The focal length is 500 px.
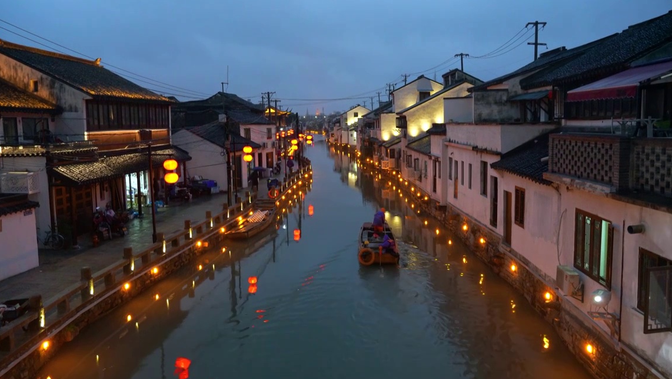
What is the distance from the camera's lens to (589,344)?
35.3 ft

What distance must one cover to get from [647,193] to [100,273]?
46.7 feet

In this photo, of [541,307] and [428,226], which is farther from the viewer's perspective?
[428,226]

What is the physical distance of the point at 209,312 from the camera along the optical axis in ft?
51.3

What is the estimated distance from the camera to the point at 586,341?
35.7 feet

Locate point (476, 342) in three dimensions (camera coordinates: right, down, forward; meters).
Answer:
(3.64, 3.95, 13.15)

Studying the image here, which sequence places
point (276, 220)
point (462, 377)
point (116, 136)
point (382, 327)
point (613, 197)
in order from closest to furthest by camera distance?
point (613, 197) → point (462, 377) → point (382, 327) → point (116, 136) → point (276, 220)

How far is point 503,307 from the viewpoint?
15182 mm

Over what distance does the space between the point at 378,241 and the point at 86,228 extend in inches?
486

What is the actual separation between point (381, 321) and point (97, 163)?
14.7m

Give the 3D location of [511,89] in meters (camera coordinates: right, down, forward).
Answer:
(7.80, -4.42, 22.42)

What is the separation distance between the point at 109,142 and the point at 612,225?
22.4m

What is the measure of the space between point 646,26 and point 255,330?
14.9 metres

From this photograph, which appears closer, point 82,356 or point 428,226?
point 82,356

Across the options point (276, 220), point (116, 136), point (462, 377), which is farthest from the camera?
point (276, 220)

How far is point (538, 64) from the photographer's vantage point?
2332 cm

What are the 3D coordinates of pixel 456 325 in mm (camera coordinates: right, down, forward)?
(3371, 3809, 14204)

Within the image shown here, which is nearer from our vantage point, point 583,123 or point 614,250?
point 614,250

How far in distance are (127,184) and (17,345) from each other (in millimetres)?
16523

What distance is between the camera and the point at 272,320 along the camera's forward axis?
14.6 m

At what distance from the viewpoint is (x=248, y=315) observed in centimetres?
1514

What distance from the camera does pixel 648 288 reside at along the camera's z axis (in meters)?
7.99

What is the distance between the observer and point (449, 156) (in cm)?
2668
